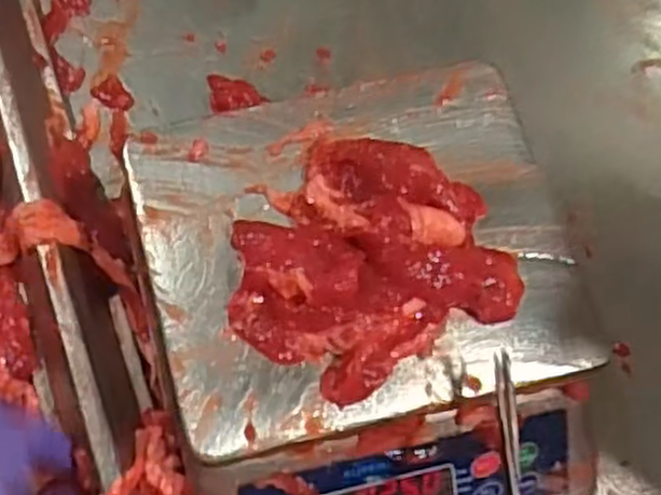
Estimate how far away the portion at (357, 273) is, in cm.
41.9
